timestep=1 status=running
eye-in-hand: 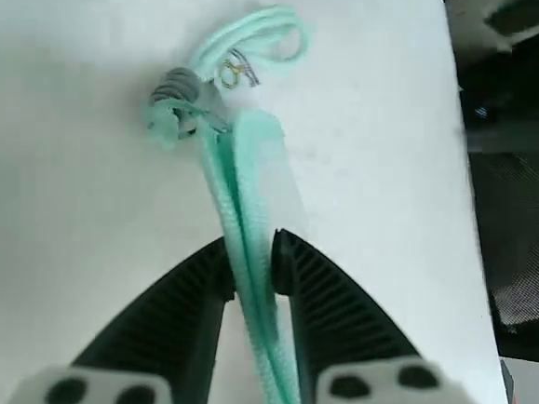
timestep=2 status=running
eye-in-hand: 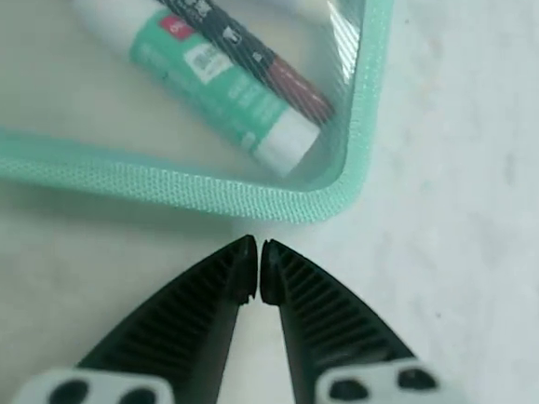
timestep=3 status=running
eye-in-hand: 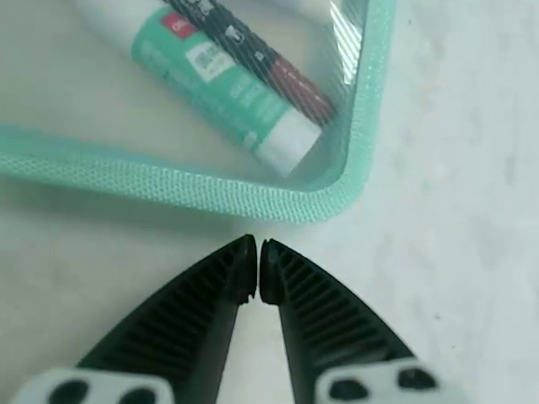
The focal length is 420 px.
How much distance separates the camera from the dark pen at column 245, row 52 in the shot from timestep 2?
16 cm.
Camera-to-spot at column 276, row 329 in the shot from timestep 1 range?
13 cm.
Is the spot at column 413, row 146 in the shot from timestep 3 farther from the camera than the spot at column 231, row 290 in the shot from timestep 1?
Yes.
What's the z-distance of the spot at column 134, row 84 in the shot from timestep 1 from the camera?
19 cm.
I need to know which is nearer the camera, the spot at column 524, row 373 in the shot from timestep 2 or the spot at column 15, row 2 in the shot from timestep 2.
The spot at column 15, row 2 in the shot from timestep 2.
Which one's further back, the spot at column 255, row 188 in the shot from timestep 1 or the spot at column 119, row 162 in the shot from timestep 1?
The spot at column 119, row 162 in the shot from timestep 1.
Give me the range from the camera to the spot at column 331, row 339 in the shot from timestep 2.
9 cm.
